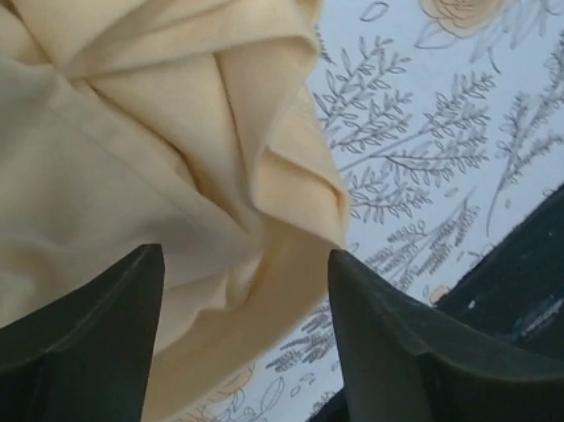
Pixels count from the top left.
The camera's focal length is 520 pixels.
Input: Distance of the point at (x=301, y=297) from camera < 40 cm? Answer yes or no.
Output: Yes.
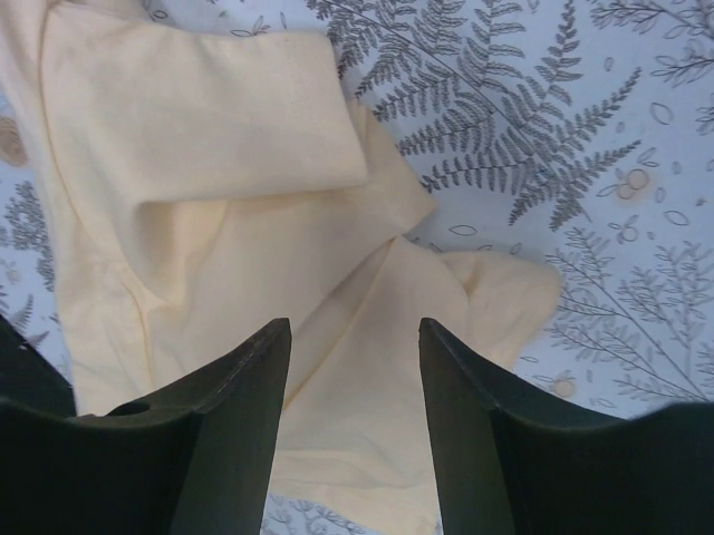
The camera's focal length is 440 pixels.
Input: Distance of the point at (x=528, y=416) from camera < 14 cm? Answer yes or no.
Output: Yes.
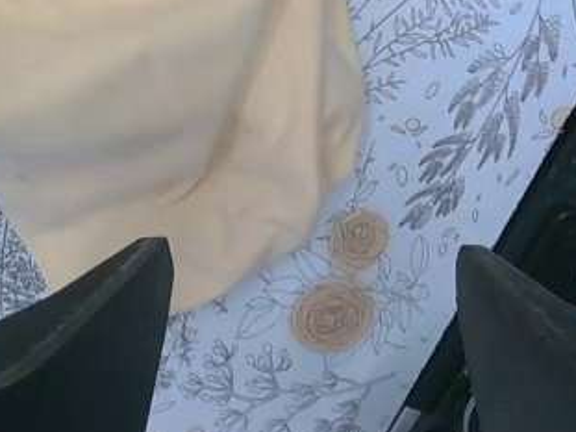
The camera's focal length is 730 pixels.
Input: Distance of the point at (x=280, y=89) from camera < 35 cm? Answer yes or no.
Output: Yes.
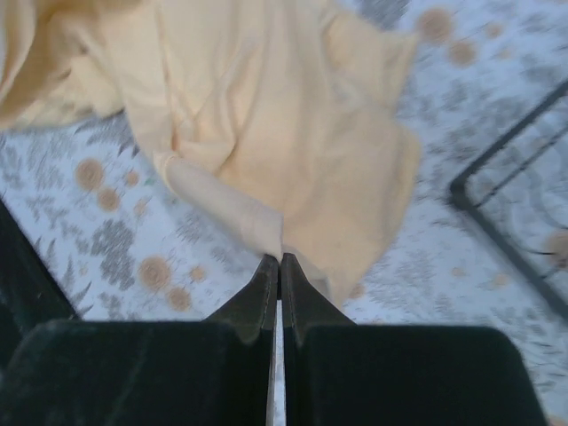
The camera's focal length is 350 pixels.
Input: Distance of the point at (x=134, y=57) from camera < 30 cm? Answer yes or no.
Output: No.
